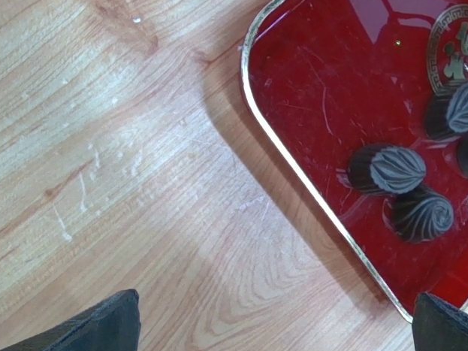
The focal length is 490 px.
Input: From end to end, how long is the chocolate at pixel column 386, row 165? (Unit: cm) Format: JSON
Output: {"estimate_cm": 3.6}
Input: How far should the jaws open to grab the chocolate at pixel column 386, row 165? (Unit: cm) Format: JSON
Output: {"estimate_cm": 2.1}
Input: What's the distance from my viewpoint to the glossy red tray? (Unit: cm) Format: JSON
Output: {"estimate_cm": 21.5}
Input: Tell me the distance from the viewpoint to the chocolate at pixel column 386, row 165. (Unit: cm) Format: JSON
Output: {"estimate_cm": 21.4}
